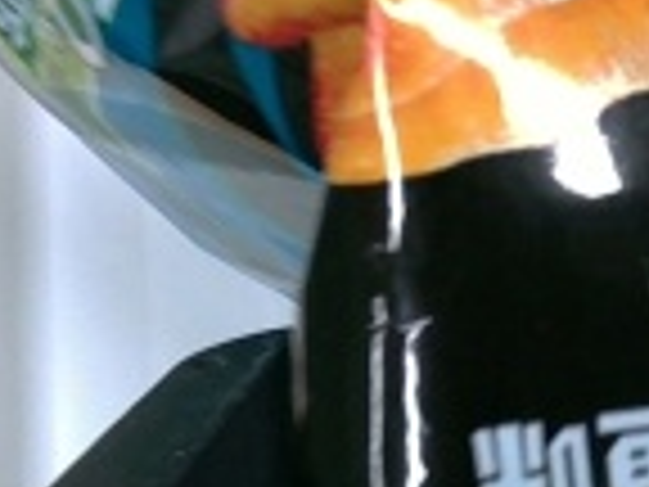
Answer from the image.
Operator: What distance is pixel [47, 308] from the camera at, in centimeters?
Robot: roughly 17.7 cm
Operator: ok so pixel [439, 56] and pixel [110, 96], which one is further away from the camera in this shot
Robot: pixel [110, 96]
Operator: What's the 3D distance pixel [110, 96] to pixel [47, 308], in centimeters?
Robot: roughly 10.2 cm
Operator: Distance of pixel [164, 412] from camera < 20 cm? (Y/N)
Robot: Y
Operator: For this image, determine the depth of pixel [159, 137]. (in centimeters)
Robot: roughly 8.0 cm
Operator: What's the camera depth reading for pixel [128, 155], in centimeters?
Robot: roughly 9.1 cm
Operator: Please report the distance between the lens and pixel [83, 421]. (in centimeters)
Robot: roughly 17.1 cm
